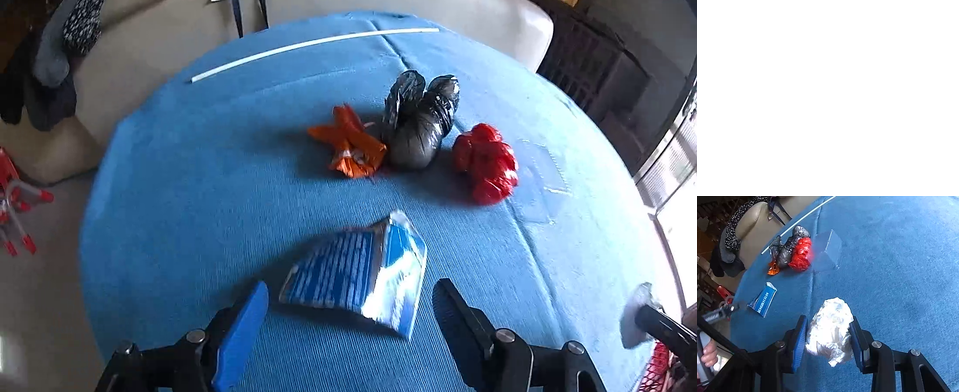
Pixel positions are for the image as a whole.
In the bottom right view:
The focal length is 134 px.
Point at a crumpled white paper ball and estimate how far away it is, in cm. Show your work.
Location: (831, 332)
Opposite edges: (807, 331), (848, 332)
Size in the image = √((848 − 807)² + (332 − 331)²) = 41 px
Actual size ≈ 3.1 cm
Distance = focal length × actual size ÷ size in the image = 134 × 3.1 ÷ 41 = 10.1 cm
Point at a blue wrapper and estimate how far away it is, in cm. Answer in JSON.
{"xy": [763, 300], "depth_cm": 29.5}
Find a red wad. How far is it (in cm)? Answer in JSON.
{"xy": [801, 254], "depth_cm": 27.8}
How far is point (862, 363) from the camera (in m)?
0.06
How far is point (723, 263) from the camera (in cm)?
102.7
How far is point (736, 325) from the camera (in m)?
0.35
